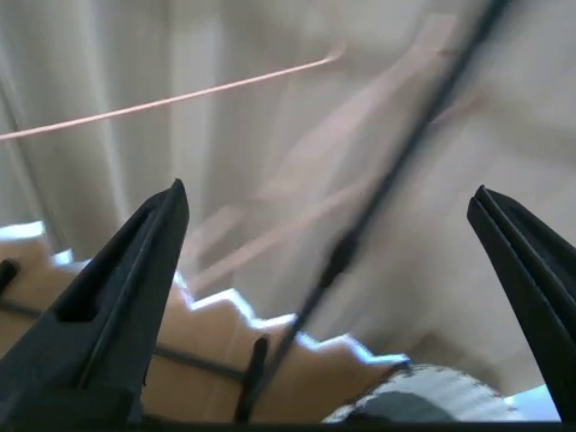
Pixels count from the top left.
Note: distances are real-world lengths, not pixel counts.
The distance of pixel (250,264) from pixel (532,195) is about 25.7 inches.
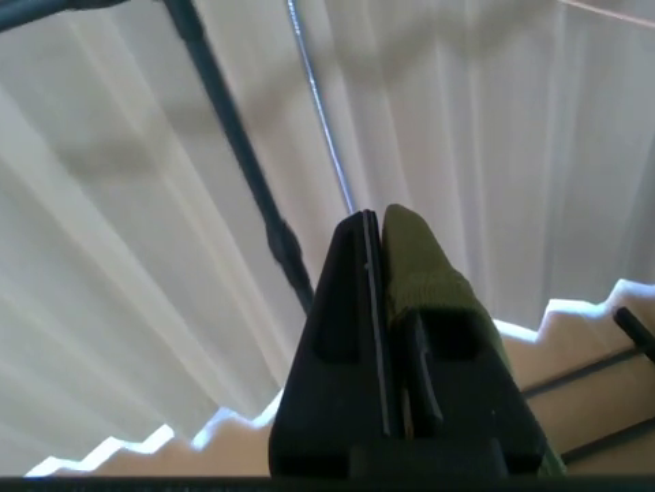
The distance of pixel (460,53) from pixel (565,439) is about 34.9 inches.
